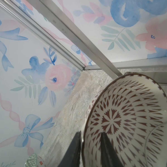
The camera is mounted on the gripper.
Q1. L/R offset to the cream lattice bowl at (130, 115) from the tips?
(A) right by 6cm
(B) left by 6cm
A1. A

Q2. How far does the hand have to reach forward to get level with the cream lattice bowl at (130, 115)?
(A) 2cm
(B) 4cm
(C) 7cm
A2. B

